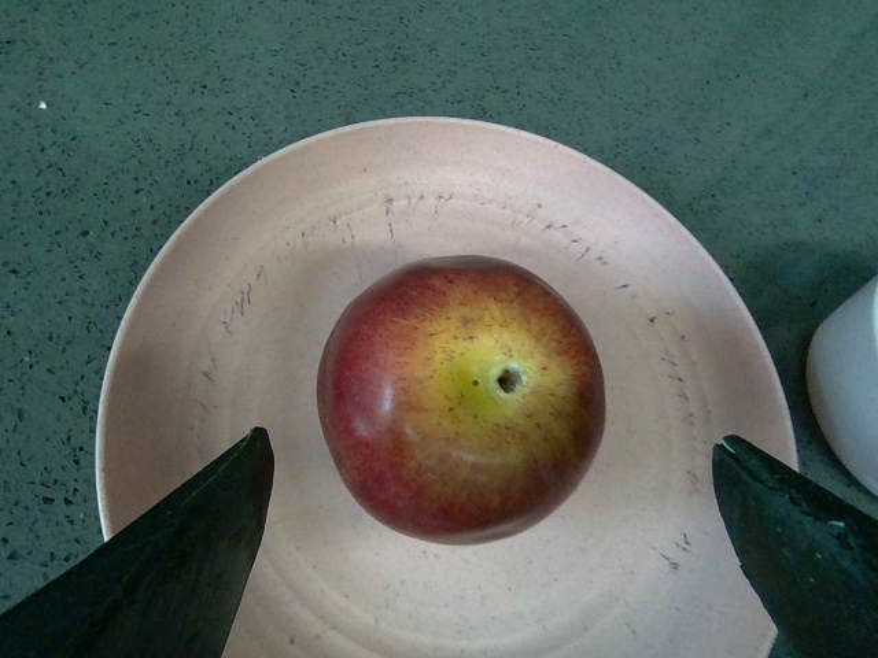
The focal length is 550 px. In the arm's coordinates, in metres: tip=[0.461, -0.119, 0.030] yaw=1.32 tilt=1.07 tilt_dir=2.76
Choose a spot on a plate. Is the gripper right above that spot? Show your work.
Plate: at (629, 572)
Where the gripper would land: (457, 479)
Error right in the picture: about 0.078 m
Error up in the picture: about -0.008 m
Picture right, in the arm's axes = (cos(yaw), sin(yaw)) = (cos(1.32), sin(1.32)) = (0.248, 0.969)
Picture up, in the arm's axes = (-sin(yaw), cos(yaw)) = (-0.969, 0.248)
Move = error right * picture right + error up * picture up = 0.078 * (0.248, 0.969) + (-0.008) * (-0.969, 0.248) = (0.027, 0.074) m
Target = tip + move = (0.461, -0.119) + (0.027, 0.074) = (0.488, -0.045) m
Length of the move = sqrt(0.027^2 + 0.074^2) = 0.079 m
Lined up (within 0.02 m)? 0.079 >= 0.02, so no
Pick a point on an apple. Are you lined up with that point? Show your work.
Apple: at (461, 407)
Where the gripper would land: (457, 479)
Error right in the picture: about -0.001 m
Error up in the picture: about 0.014 m
Picture right, in the arm's axes = (cos(yaw), sin(yaw)) = (cos(1.32), sin(1.32)) = (0.248, 0.969)
Picture up, in the arm's axes = (-sin(yaw), cos(yaw)) = (-0.969, 0.248)
Move = error right * picture right + error up * picture up = -0.001 * (0.248, 0.969) + 0.014 * (-0.969, 0.248) = (-0.014, 0.003) m
Target = tip + move = (0.461, -0.119) + (-0.014, 0.003) = (0.447, -0.116) m
Length of the move = sqrt((-0.014)^2 + 0.003^2) = 0.014 m
Lined up (within 0.02 m)? 0.014 < 0.02, so yes
